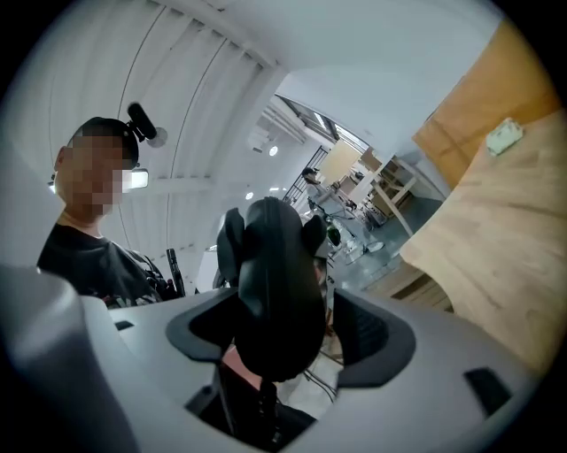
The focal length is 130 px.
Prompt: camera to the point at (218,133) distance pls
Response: Estimated at 157.5 centimetres.

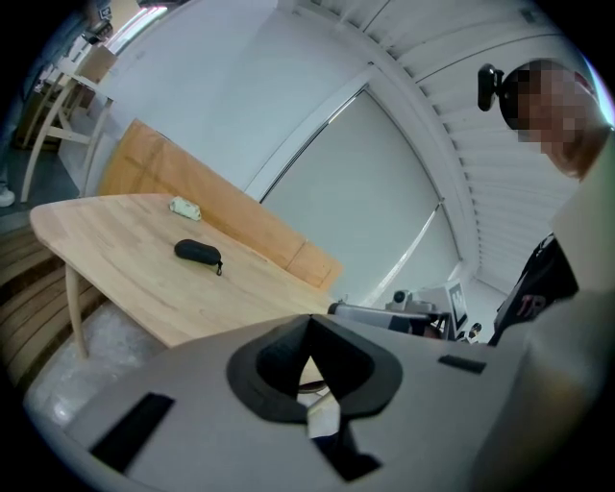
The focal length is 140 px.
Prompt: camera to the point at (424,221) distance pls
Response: Estimated at 150.8 centimetres.

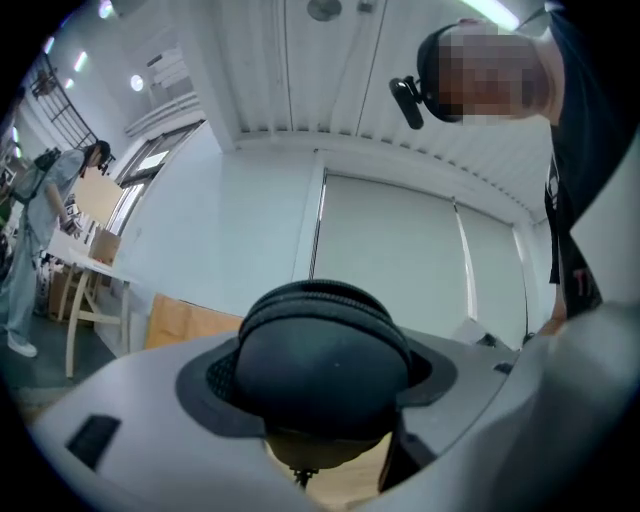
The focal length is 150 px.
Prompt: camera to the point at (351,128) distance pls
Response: Estimated at 136.8 centimetres.

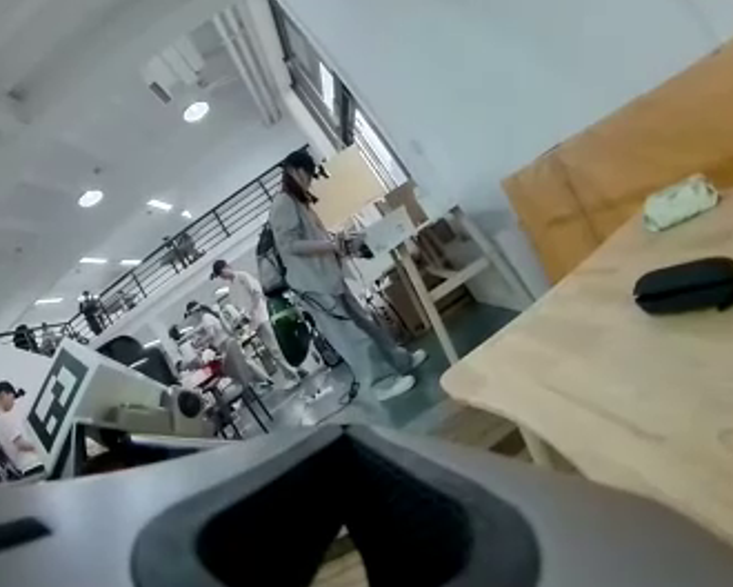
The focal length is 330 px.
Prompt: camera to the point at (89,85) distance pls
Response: Estimated at 125.4 centimetres.

